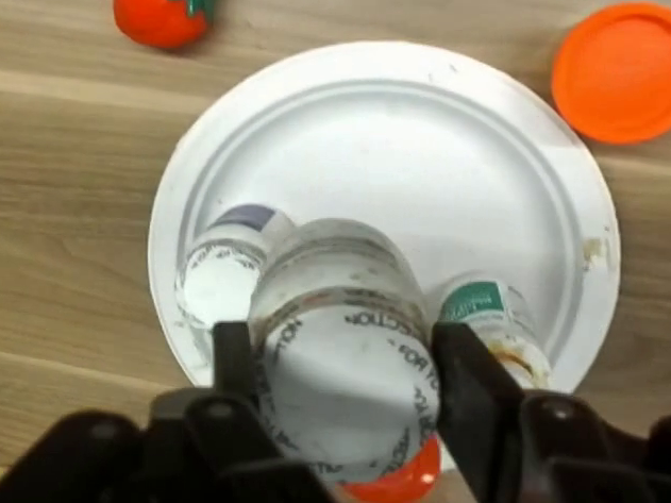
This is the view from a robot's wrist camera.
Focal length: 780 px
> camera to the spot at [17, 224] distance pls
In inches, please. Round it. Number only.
16
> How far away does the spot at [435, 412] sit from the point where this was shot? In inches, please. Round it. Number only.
6
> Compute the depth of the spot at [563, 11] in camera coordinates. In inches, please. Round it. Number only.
14
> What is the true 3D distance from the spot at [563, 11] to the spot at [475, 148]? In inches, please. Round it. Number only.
3
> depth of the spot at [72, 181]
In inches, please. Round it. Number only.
16
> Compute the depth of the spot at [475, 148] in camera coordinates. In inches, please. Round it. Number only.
15
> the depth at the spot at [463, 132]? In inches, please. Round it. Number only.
14
